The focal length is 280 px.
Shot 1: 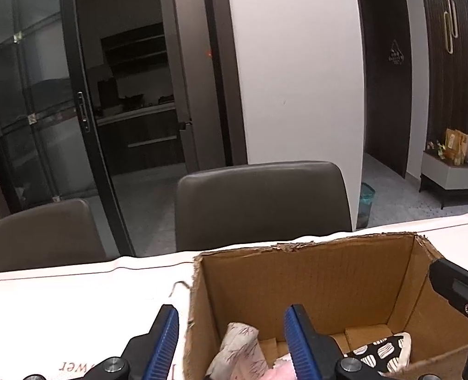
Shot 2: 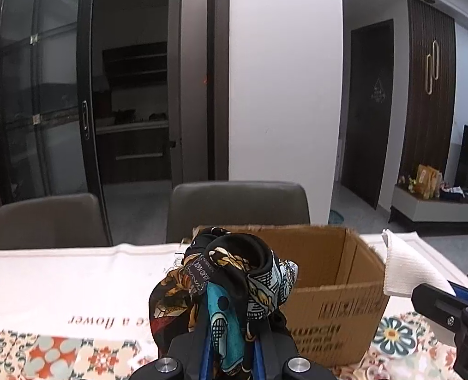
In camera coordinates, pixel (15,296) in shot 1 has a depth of 434mm.
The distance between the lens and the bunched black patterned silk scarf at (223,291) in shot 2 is 95mm.
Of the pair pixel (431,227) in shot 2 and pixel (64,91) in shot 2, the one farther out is pixel (431,227) in shot 2.
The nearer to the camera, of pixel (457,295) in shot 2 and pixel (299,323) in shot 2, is pixel (457,295) in shot 2.
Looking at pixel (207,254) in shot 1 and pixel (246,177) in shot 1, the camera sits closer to pixel (207,254) in shot 1.
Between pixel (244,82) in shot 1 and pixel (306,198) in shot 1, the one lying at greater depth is pixel (244,82) in shot 1.
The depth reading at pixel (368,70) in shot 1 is 3036mm.
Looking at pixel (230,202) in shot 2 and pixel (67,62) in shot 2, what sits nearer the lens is pixel (230,202) in shot 2.
